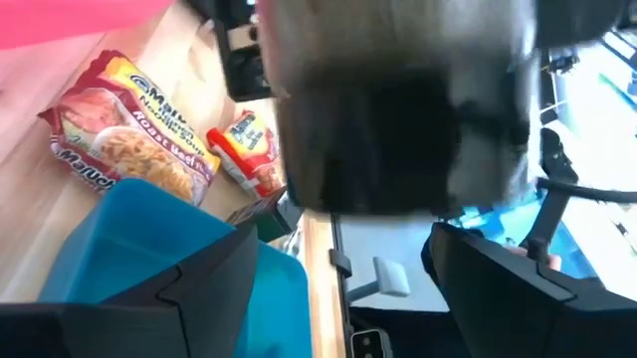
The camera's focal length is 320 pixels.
**If the wrist turned the camera away from the snack packet seen at [122, 135], would it be turning right or left?
(A) left
(B) right**
(B)

**Would the horizontal pixel coordinate of the centre be smaller than that of the snack packet seen at [122, 135]?
(A) no
(B) yes**
(A)

